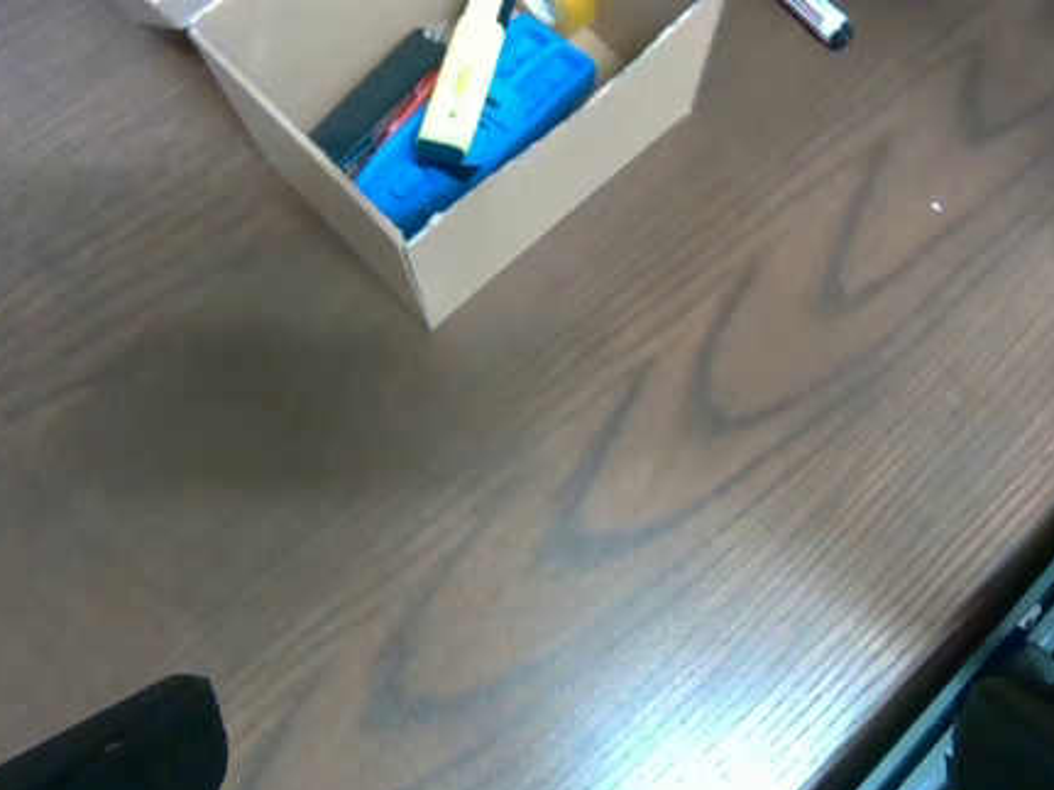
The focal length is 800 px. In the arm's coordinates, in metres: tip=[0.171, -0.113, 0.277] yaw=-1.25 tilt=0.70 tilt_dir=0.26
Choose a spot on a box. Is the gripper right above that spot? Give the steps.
Box: pixel (289, 50)
Where the gripper would land: (544, 659)
Offset right in the image ~ -0.130 m
Offset up in the image ~ 0.279 m
Image right, in the arm's axes = (cos(yaw), sin(yaw)) = (cos(-1.25), sin(-1.25)) = (0.315, -0.949)
Image up, in the arm's axes = (-sin(yaw), cos(yaw)) = (0.949, 0.315)
Move = offset right * image right + offset up * image up = -0.130 * (0.315, -0.949) + 0.279 * (0.949, 0.315) = (0.224, 0.211) m
Target = tip + move = (0.171, -0.113) + (0.224, 0.211) = (0.395, 0.098) m
Length of the move = sqrt(0.224**2 + 0.211**2) = 0.308 m
Lined up (within 0.02 m)? 0.308 >= 0.02, so no
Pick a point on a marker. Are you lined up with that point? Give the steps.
Marker: pixel (453, 118)
Where the gripper would land: (544, 659)
Offset right in the image ~ -0.051 m
Offset up in the image ~ 0.254 m
Image right, in the arm's axes = (cos(yaw), sin(yaw)) = (cos(-1.25), sin(-1.25)) = (0.315, -0.949)
Image up, in the arm's axes = (-sin(yaw), cos(yaw)) = (0.949, 0.315)
Move = offset right * image right + offset up * image up = -0.051 * (0.315, -0.949) + 0.254 * (0.949, 0.315) = (0.225, 0.128) m
Target = tip + move = (0.171, -0.113) + (0.225, 0.128) = (0.396, 0.015) m
Length of the move = sqrt(0.225**2 + 0.128**2) = 0.259 m
Lined up (within 0.02 m)? 0.259 >= 0.02, so no
